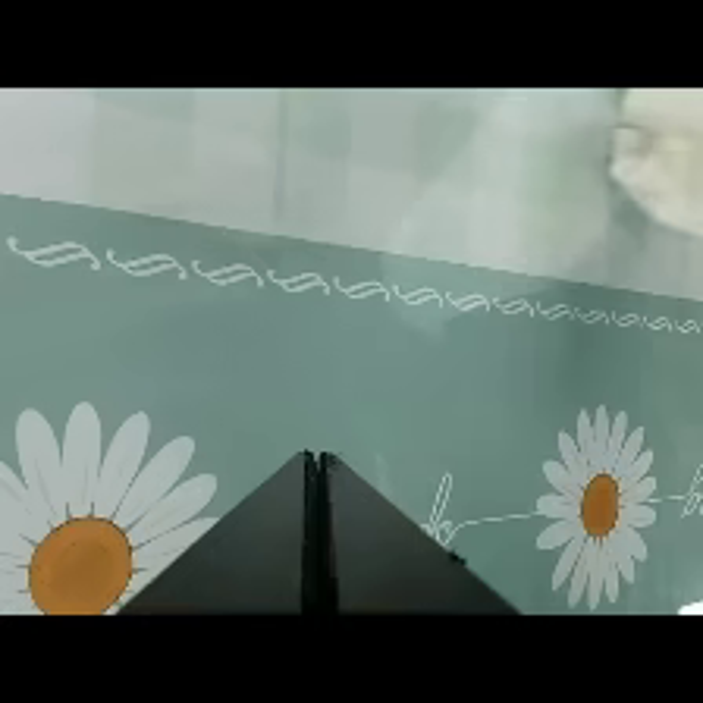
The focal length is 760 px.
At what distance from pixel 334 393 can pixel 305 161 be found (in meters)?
0.10

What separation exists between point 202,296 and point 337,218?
7.7 cm

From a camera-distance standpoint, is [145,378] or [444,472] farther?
[444,472]

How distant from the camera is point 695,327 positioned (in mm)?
518

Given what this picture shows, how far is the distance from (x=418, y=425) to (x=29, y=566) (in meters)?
0.19

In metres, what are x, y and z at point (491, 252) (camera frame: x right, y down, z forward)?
(0.087, -0.059, 0.402)

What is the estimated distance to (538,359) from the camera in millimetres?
426

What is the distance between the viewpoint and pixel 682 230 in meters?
0.51

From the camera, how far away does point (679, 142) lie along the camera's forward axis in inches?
19.68

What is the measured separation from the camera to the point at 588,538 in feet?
1.50

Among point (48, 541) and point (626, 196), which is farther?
point (626, 196)

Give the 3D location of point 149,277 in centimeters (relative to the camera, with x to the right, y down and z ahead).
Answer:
(-7.0, -3.4, 29.4)

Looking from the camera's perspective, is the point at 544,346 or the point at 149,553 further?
the point at 544,346

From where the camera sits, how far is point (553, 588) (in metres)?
0.44

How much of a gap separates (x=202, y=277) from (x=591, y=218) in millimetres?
258

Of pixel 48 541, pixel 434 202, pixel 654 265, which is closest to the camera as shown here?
pixel 48 541

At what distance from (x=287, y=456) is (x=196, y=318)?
0.07 m

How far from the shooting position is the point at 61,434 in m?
0.28

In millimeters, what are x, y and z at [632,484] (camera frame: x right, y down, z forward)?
(195, 77, 482)

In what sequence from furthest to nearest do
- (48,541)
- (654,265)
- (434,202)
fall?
1. (654,265)
2. (434,202)
3. (48,541)

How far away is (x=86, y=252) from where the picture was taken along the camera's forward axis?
0.917ft

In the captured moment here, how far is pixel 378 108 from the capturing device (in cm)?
35.6

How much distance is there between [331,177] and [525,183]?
0.13 meters
